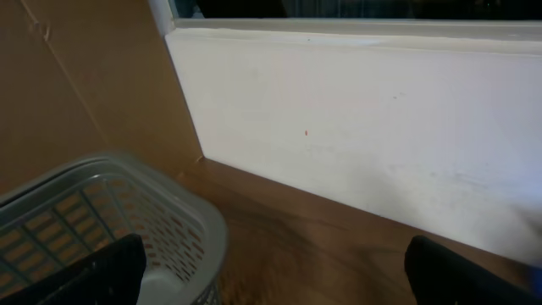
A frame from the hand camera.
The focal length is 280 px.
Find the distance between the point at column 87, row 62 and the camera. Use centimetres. Approx. 50.4 cm
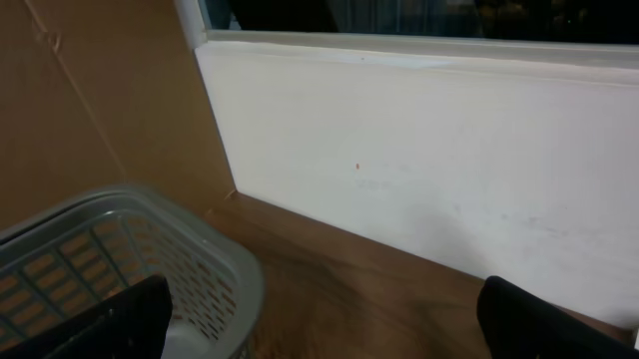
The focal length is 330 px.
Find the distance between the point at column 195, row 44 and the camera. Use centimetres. Approx. 62.3 cm
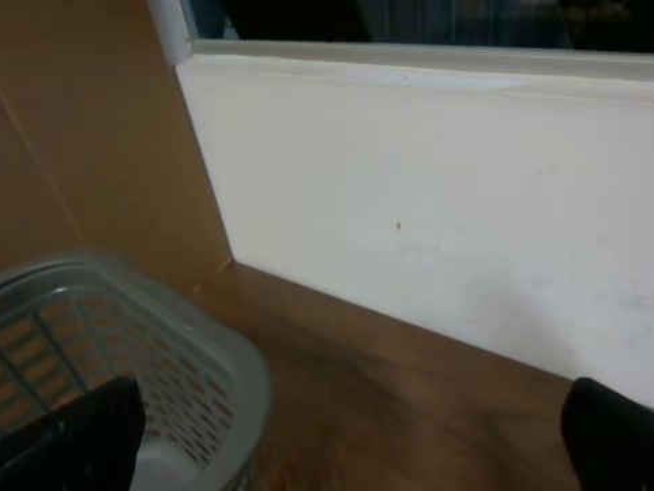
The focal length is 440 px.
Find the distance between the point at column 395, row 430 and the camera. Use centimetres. Approx. 52.5 cm
